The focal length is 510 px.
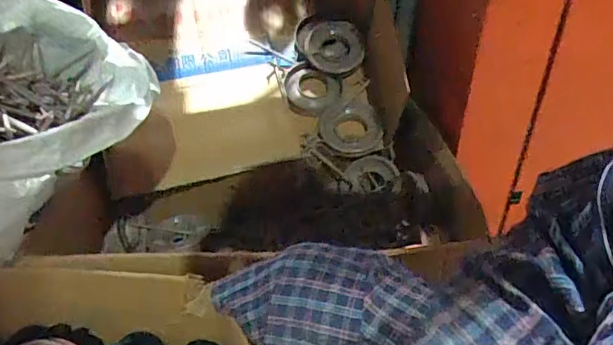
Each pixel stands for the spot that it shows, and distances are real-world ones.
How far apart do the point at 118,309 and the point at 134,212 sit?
1.361 ft

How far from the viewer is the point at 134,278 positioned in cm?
59.0

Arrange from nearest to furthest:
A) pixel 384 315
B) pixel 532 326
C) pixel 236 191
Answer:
pixel 532 326, pixel 384 315, pixel 236 191

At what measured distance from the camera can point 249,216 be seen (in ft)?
3.536

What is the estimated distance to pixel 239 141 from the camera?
3.496 ft

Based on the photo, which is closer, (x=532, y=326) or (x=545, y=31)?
(x=532, y=326)

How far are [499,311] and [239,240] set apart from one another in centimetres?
82.4

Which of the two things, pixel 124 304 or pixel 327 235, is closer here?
pixel 124 304

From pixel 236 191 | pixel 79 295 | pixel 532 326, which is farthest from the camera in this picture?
pixel 236 191

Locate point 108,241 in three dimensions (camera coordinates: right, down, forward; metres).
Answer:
(-0.391, 0.136, 1.027)

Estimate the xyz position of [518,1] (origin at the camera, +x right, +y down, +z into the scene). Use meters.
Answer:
(0.290, -0.235, 0.685)

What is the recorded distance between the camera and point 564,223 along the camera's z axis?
334 millimetres

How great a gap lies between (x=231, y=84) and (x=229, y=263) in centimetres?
57.8

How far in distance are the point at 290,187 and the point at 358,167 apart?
0.475 feet

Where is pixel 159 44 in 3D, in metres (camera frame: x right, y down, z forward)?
(-0.319, -0.280, 1.117)

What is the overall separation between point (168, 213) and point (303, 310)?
0.643m

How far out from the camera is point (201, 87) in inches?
42.97

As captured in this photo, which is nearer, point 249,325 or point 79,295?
point 249,325

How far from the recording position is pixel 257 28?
1.147m

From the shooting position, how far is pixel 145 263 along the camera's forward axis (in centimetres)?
60.2

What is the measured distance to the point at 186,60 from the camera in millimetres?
1138

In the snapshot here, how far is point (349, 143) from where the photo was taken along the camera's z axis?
1041 millimetres

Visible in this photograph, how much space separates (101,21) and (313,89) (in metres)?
0.572
